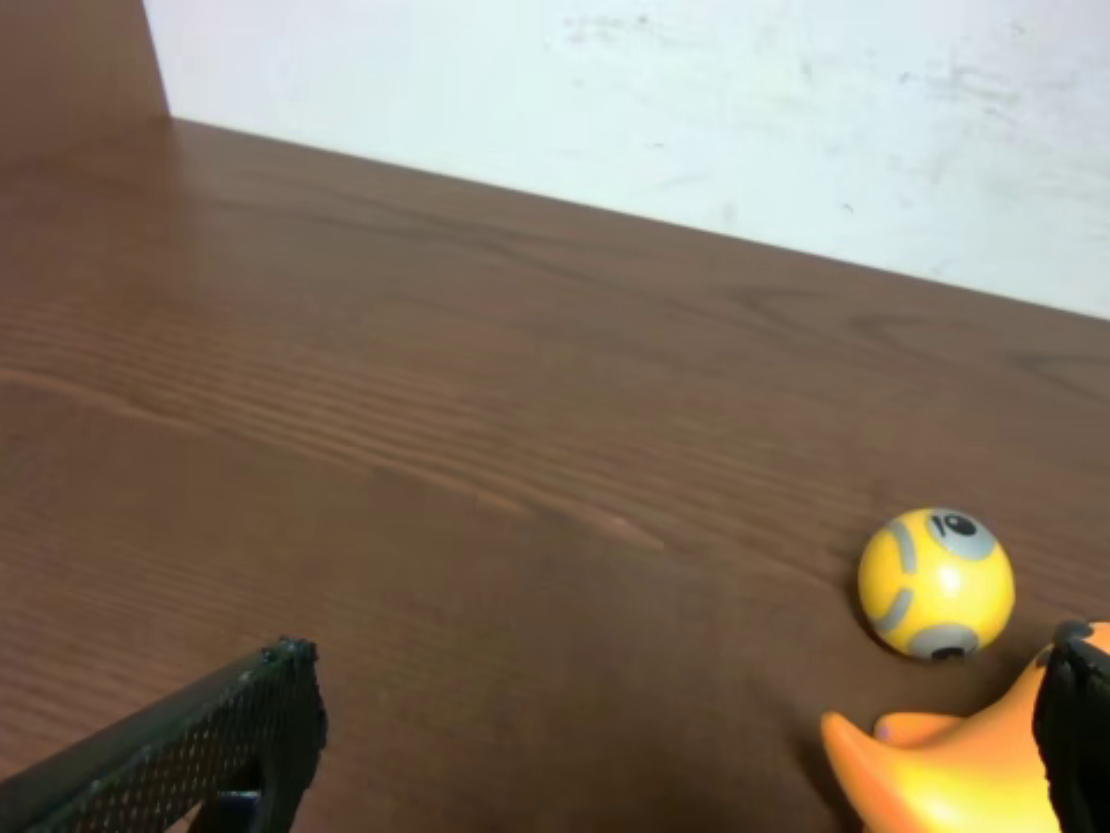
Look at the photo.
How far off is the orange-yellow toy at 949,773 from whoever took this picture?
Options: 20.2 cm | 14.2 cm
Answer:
20.2 cm
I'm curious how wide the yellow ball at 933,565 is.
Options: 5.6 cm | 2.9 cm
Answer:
5.6 cm
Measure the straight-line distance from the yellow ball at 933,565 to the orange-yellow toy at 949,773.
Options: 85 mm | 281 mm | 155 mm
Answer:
85 mm
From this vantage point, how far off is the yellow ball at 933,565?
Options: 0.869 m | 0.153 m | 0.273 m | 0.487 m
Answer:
0.273 m
